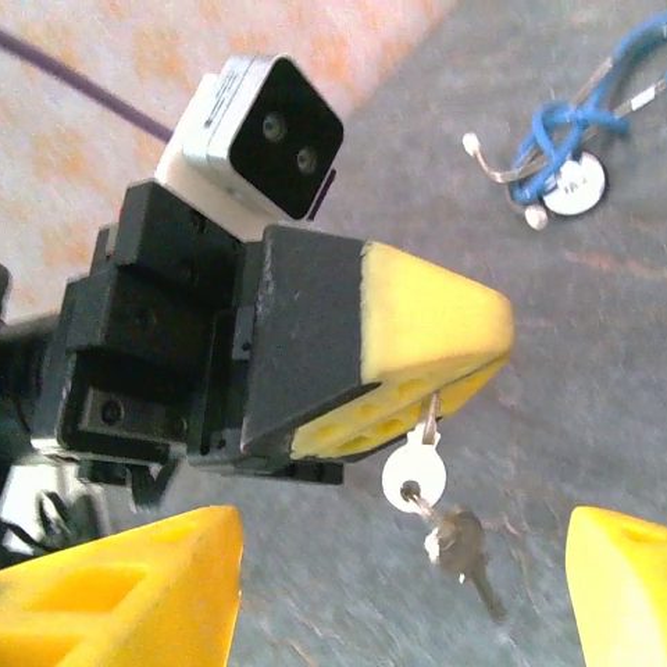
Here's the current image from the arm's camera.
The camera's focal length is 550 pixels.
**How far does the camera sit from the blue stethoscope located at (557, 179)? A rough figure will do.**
35 centimeters

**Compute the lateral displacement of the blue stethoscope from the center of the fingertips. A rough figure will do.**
right 10 centimeters

